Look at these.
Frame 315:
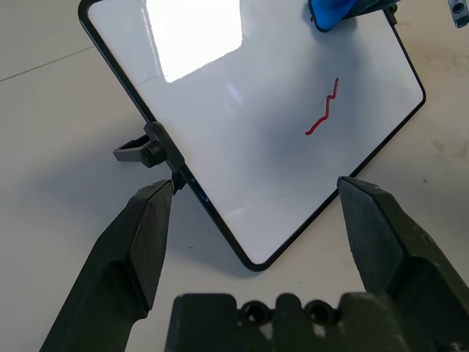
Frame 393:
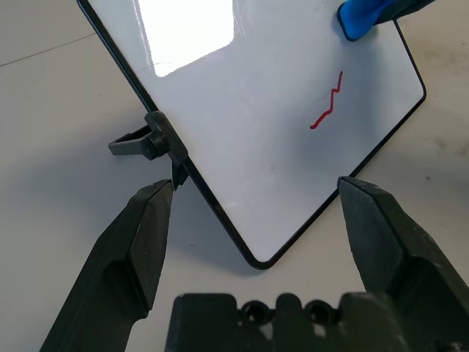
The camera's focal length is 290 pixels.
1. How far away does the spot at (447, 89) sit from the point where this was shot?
The camera sees the spot at (447, 89) at a depth of 0.150 meters.
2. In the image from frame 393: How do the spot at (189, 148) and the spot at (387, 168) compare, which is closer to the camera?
Measured from the camera, the closer of the spot at (189, 148) and the spot at (387, 168) is the spot at (189, 148).
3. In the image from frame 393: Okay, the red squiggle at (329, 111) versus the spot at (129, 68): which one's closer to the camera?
Between the red squiggle at (329, 111) and the spot at (129, 68), the one that comes first in depth is the spot at (129, 68).
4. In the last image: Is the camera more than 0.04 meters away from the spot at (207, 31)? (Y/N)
Y
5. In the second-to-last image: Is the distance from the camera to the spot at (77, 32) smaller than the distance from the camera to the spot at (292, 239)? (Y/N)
N
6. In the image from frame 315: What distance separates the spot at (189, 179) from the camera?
The spot at (189, 179) sits 0.083 meters from the camera.
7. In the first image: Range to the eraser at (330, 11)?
Relative to the camera, the eraser at (330, 11) sits at a depth of 0.105 meters.
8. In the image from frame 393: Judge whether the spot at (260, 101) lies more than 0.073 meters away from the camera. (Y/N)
Y
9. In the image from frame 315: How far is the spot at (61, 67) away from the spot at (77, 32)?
The Euclidean distance from the spot at (61, 67) to the spot at (77, 32) measures 0.039 meters.
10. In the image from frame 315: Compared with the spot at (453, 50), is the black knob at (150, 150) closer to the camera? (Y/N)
Y
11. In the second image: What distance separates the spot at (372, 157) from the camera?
Measured from the camera, the spot at (372, 157) is 0.118 meters away.
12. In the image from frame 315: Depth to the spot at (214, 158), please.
From where the picture was taken, the spot at (214, 158) is about 0.087 meters away.
